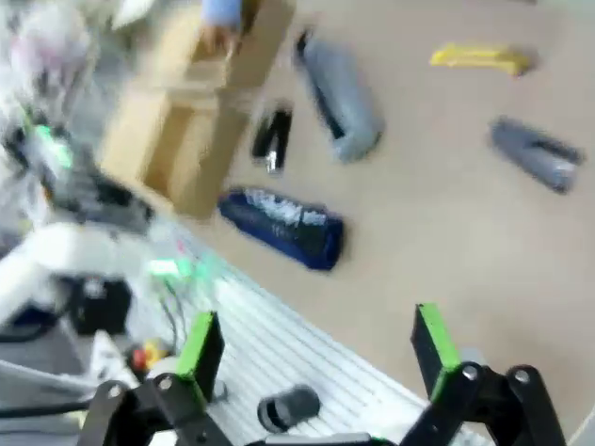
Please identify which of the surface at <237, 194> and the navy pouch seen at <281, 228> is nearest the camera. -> The navy pouch seen at <281, 228>
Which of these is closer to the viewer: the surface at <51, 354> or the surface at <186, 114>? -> The surface at <186, 114>
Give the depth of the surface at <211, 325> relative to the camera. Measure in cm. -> 12.7 centimeters
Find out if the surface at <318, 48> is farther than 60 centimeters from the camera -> No
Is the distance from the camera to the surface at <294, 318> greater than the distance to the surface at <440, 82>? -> Yes
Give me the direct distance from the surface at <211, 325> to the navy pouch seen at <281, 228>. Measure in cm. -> 33.9 centimeters
